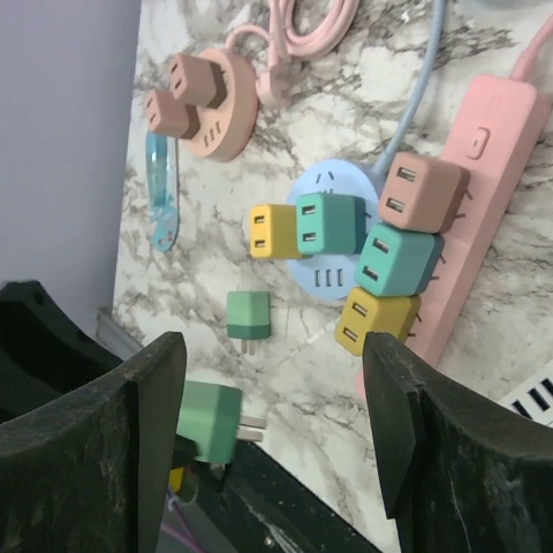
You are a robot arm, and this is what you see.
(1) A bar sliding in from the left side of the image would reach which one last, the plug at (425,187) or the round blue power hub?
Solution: the plug
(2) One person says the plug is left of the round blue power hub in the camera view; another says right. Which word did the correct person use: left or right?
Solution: right
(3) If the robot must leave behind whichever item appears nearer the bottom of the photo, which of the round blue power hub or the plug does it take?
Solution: the plug
